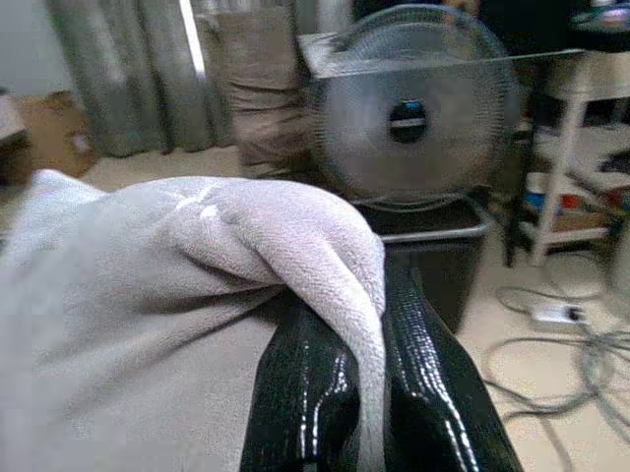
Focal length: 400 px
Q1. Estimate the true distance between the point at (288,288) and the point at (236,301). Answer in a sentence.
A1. The distance separating the point at (288,288) and the point at (236,301) is roughly 13 millimeters.

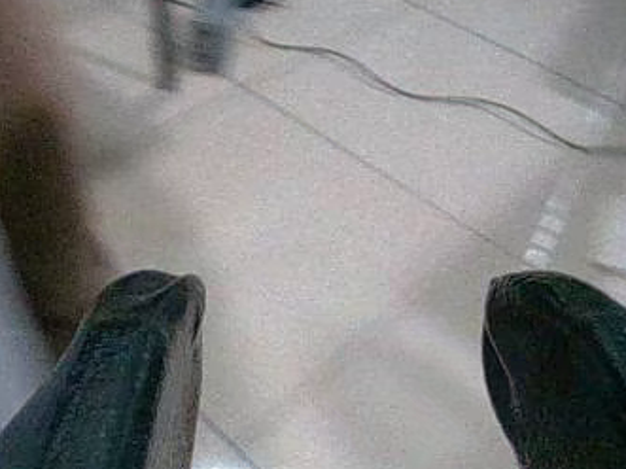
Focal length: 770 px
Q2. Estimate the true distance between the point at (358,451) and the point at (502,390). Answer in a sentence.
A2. The distance separating the point at (358,451) and the point at (502,390) is roughly 818 millimeters.

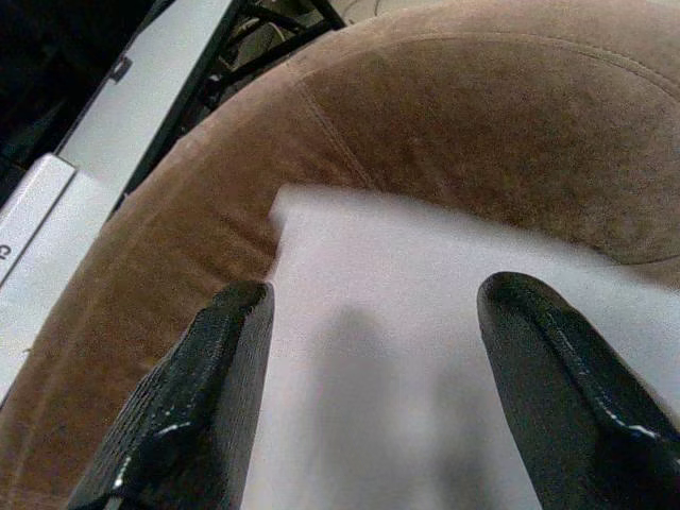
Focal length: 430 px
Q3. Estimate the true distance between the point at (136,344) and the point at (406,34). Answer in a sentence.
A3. The distance separating the point at (136,344) and the point at (406,34) is roughly 424 millimeters.

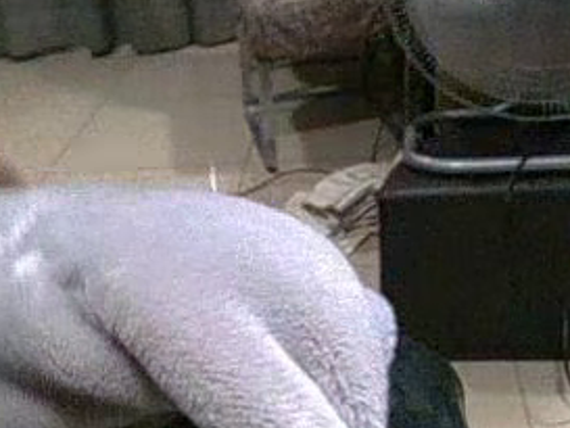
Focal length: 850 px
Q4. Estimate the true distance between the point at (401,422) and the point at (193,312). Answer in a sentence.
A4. The distance separating the point at (401,422) and the point at (193,312) is roughly 20 millimeters.

